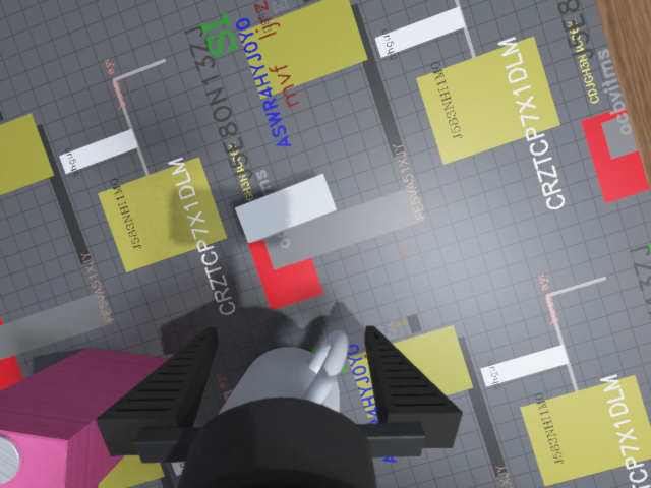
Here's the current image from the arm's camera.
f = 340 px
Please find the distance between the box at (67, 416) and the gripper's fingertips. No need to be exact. Approximately 12 cm.
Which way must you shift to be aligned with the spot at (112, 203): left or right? Left, as far as I can tell.
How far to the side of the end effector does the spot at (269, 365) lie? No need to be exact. 2 cm left, approximately.
